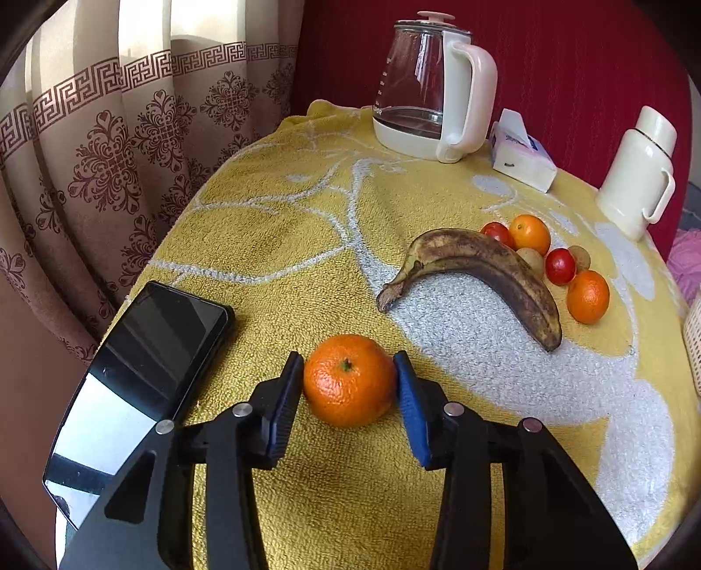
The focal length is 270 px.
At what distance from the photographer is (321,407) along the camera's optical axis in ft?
0.312

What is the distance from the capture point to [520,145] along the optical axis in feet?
0.876

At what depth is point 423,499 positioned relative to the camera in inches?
3.38

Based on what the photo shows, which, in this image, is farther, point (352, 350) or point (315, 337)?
point (315, 337)

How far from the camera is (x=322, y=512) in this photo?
0.080 meters

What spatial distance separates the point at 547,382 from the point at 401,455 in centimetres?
10.0

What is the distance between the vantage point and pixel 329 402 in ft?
0.307

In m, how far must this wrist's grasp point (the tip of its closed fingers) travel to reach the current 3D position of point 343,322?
0.021

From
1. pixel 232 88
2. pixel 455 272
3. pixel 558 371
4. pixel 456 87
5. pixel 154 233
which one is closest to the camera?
pixel 558 371

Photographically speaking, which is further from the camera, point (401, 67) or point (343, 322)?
point (401, 67)

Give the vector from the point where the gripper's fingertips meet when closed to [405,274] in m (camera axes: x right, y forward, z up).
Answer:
(0.035, 0.029, 0.043)

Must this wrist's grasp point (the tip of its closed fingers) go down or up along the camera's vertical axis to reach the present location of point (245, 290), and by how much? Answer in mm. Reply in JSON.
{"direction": "up", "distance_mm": 34}

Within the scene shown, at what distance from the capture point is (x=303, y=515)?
0.078 m

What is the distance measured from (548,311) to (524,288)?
0.86 inches

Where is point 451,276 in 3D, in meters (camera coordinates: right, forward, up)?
(0.070, 0.174, 0.009)

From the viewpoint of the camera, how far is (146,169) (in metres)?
0.320

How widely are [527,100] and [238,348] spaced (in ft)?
3.207

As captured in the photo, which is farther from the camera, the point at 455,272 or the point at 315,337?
the point at 455,272

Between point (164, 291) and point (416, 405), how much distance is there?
0.150m

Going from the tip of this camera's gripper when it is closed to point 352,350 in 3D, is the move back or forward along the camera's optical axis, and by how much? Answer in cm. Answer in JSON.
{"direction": "back", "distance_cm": 2.9}

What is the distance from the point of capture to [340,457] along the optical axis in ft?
0.325

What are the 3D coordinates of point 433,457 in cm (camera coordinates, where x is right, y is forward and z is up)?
(2.4, 6.2, -4.7)

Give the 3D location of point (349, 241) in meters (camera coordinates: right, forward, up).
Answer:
(0.001, 0.179, 0.032)

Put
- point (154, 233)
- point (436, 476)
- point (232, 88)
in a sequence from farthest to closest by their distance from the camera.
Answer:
point (232, 88) > point (154, 233) > point (436, 476)

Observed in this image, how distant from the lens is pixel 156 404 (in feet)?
0.307

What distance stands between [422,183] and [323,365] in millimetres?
211

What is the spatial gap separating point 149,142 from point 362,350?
45.7 centimetres
